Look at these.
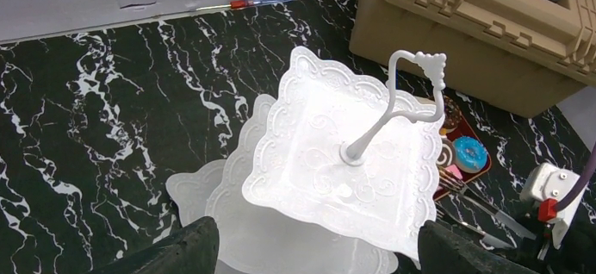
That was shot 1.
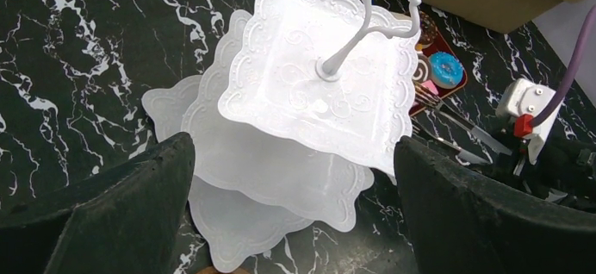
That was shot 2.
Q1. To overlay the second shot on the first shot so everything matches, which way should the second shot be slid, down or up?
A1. down

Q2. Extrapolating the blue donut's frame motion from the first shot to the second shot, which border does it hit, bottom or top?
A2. top

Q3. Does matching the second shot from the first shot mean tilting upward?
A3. no

